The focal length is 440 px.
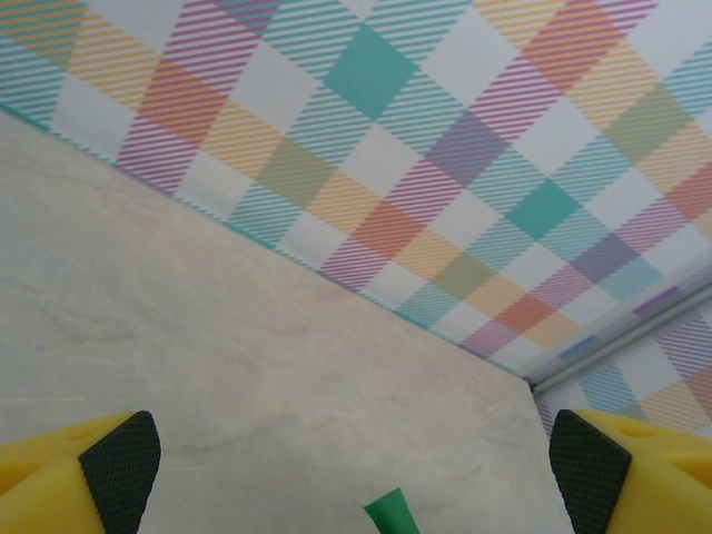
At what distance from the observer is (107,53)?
0.524 metres

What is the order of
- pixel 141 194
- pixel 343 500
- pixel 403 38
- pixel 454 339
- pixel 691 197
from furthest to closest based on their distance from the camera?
pixel 454 339 > pixel 691 197 > pixel 141 194 > pixel 403 38 > pixel 343 500

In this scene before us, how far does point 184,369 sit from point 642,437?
46.7 centimetres

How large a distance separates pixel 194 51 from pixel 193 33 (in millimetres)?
20

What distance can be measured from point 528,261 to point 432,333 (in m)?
0.235

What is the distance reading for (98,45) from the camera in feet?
1.699

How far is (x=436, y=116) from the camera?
0.589 m

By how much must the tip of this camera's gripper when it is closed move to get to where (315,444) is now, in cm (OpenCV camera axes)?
(-4.1, 17.3, 42.3)

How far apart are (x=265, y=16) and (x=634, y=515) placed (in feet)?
1.864

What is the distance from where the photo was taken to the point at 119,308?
1.542 feet

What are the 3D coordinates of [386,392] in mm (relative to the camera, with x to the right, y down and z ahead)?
(55, 185, 654)

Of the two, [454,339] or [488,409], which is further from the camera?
[454,339]

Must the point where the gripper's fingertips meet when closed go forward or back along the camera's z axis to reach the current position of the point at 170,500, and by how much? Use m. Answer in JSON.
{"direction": "forward", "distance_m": 0.292}

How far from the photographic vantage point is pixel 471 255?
29.59 inches

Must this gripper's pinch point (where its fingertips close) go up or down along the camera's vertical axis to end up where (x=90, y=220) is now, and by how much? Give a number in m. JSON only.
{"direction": "up", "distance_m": 0.092}

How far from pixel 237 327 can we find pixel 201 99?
29.8 cm

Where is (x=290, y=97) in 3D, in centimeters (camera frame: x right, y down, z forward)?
(-7.6, -22.2, 56.6)

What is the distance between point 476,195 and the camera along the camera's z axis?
0.673 meters

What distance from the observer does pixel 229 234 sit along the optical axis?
661 millimetres

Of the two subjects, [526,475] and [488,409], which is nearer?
[526,475]

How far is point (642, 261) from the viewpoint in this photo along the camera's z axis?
2.548 ft

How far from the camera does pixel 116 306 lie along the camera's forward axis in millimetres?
469

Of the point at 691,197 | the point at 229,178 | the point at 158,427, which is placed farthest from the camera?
the point at 691,197

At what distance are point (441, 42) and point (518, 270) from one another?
0.421 m

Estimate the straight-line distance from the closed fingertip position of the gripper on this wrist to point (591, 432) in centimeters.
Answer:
4.6

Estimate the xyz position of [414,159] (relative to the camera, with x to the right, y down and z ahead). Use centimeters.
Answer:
(9.3, -15.7, 63.0)

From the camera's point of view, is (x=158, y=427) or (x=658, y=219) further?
(x=658, y=219)
